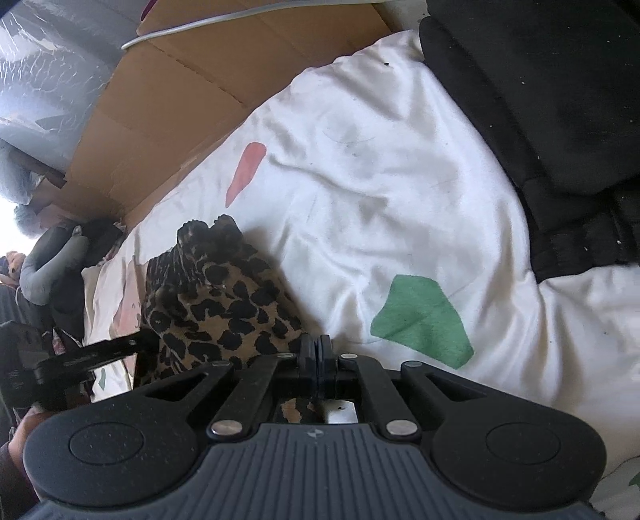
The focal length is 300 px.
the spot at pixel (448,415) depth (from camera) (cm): 5.8
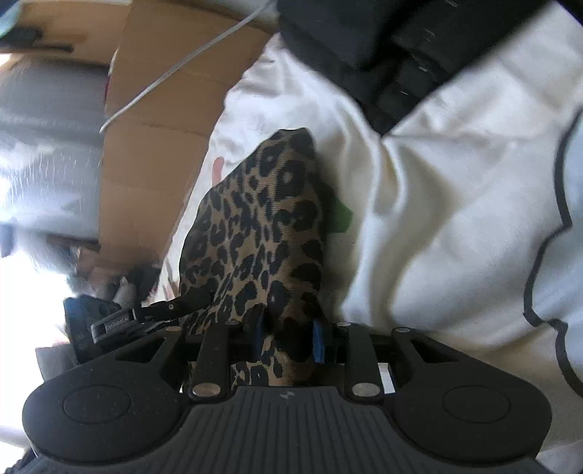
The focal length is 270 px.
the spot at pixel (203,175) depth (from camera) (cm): 43.4
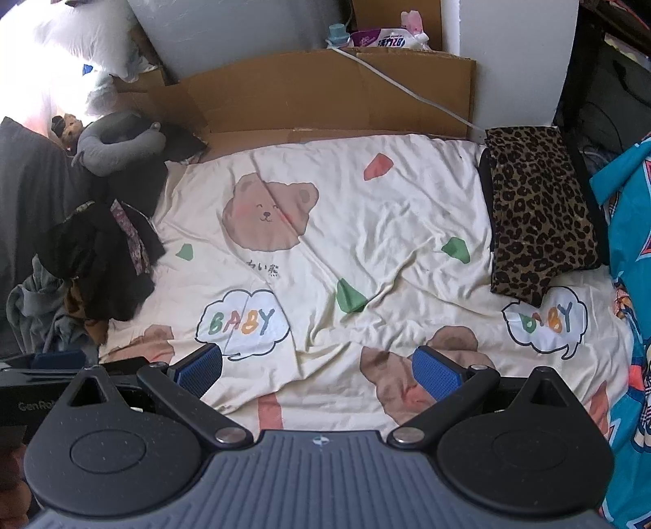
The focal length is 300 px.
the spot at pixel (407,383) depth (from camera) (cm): 40.7
